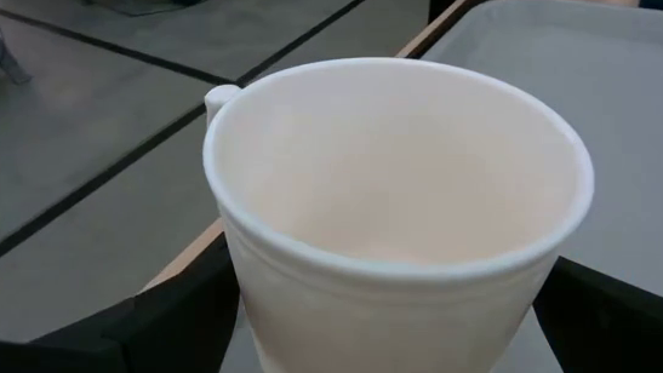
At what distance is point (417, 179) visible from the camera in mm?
127

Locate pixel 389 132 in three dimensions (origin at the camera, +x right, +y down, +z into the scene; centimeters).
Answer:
(1.9, -1.7, 12.4)

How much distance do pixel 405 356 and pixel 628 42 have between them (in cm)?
38.4

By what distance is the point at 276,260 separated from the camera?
67mm

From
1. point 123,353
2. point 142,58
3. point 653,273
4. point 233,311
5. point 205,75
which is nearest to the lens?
point 123,353

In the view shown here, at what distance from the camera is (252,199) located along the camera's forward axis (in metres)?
0.106

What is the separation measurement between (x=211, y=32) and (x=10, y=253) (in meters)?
1.661

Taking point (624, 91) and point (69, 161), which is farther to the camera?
point (69, 161)

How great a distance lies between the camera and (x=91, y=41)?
2.490 metres

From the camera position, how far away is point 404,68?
0.383 feet

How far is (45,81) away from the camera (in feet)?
7.063

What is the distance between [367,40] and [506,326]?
2.268 m

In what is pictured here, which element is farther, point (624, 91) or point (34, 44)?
point (34, 44)

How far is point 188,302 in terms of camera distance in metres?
0.078

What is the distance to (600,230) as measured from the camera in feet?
0.634

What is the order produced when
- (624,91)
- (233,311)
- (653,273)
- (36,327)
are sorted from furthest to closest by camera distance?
(36,327) > (624,91) > (653,273) > (233,311)

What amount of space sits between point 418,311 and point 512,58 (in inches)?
12.67

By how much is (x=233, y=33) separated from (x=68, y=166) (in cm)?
125.1

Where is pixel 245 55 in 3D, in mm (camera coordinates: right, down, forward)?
(-465, -715, 2190)

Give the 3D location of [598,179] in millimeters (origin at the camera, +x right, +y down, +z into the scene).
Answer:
(156, -4, 219)

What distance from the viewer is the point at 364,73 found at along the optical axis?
118 mm

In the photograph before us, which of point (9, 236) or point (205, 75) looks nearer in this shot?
point (9, 236)

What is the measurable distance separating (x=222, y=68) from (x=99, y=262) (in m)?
1.214
